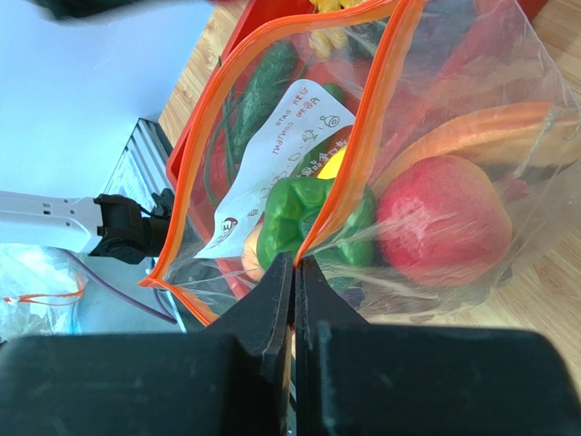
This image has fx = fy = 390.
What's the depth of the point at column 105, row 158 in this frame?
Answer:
84.2 centimeters, roughly.
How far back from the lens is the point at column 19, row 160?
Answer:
About 75.1 centimeters from the camera.
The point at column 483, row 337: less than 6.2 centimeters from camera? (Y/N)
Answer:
Y.
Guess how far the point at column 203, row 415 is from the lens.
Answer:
Roughly 3.2 centimeters.
